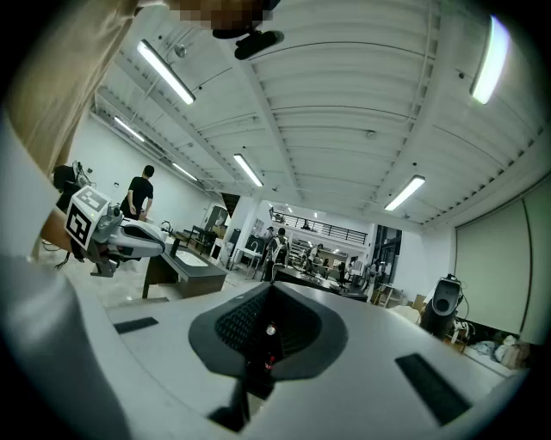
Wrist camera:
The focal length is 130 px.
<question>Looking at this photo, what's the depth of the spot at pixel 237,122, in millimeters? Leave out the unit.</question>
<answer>2021</answer>
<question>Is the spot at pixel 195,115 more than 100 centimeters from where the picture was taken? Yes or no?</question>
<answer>yes</answer>
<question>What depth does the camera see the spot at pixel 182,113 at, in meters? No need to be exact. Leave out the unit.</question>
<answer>1.93</answer>
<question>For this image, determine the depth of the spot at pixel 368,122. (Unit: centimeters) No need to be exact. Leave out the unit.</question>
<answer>127</answer>
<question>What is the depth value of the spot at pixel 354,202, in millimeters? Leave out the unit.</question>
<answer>3309</answer>
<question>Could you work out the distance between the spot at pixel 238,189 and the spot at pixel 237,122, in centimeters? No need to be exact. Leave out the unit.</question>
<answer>291</answer>
